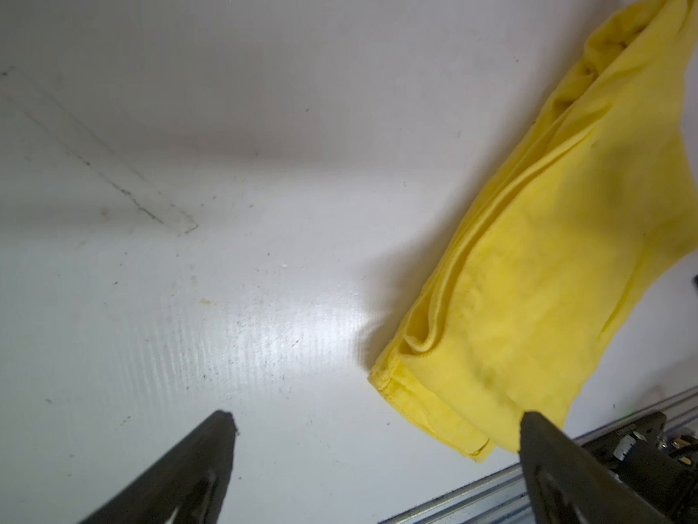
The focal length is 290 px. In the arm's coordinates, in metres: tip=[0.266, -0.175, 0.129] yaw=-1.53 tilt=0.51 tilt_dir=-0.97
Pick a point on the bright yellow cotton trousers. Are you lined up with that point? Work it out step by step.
Bright yellow cotton trousers: at (584, 217)
Spot straight below the gripper: (305, 309)
Gap right in the image ≈ 0.234 m
Gap up in the image ≈ 0.051 m
Image right, in the arm's axes = (cos(yaw), sin(yaw)) = (cos(-1.53), sin(-1.53)) = (0.041, -0.999)
Image up, in the arm's axes = (-sin(yaw), cos(yaw)) = (0.999, 0.041)
Move = gap right × image right + gap up × image up = 0.234 × (0.041, -0.999) + 0.051 × (0.999, 0.041) = (0.061, -0.232) m
New position = tip + move = (0.266, -0.175) + (0.061, -0.232) = (0.327, -0.407) m
Length of the move = √(0.061² + (-0.232)²) = 0.240 m
Lined up (within 0.02 m)? 0.240 ≥ 0.02, so no
